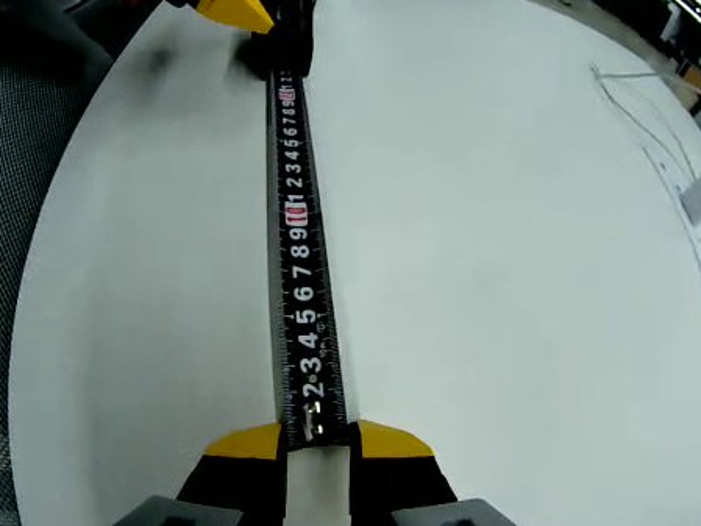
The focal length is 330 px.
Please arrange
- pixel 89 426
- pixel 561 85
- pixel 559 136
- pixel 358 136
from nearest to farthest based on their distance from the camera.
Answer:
pixel 89 426
pixel 358 136
pixel 559 136
pixel 561 85

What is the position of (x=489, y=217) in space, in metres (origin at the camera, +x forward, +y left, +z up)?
(0.175, -0.079, 0.025)

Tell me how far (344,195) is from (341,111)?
6.9 cm

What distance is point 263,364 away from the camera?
0.133 metres

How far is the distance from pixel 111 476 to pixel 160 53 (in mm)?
349

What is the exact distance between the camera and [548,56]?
0.299 meters

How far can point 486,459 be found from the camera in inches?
4.80

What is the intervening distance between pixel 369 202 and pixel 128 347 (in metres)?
0.142

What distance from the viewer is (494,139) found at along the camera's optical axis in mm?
205

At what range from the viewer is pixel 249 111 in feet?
0.652

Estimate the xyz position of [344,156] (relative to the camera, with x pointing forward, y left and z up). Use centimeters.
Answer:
(18.2, 0.3, 6.1)

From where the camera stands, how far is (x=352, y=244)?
0.159m

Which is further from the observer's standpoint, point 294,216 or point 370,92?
point 370,92

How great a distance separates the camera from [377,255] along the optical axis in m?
0.158

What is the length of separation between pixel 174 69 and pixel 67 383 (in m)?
0.259

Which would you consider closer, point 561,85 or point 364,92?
point 364,92

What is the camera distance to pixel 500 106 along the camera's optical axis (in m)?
0.224

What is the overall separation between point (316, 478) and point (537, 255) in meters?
0.162

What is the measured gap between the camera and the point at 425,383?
135 millimetres

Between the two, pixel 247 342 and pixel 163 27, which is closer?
pixel 247 342

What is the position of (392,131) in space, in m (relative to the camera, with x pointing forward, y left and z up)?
(0.195, -0.028, 0.082)

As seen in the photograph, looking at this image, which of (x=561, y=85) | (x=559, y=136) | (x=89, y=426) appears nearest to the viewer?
(x=89, y=426)

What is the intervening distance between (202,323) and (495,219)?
0.536ft
